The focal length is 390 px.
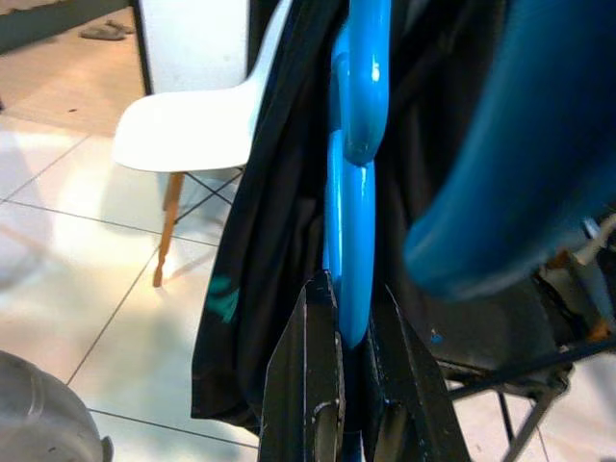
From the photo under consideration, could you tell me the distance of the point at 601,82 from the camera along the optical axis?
69 millimetres

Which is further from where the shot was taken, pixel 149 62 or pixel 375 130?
pixel 149 62

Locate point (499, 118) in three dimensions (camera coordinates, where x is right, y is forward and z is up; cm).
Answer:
(4.6, 9.2, 2.5)

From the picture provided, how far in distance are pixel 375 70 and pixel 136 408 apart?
0.944 meters

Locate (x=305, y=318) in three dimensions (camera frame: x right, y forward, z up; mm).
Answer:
(0, 78, -19)

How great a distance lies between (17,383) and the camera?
37.1 cm

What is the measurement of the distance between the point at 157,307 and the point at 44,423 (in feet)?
2.016

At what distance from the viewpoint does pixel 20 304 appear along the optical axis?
3.130ft

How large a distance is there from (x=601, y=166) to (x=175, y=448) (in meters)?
0.911

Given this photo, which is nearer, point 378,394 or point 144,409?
point 378,394

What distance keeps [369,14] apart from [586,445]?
112.0 centimetres

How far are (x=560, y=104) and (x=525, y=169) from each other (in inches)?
0.69

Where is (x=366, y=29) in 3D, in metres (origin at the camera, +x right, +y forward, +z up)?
(0.010, 0.064, 0.032)

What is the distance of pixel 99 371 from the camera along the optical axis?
86.4cm

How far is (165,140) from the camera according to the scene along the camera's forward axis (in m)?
0.916

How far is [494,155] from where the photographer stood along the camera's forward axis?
0.096m

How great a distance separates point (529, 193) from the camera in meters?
0.097

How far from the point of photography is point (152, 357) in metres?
0.900

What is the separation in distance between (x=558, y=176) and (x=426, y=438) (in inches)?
2.65

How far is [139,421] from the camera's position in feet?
2.658
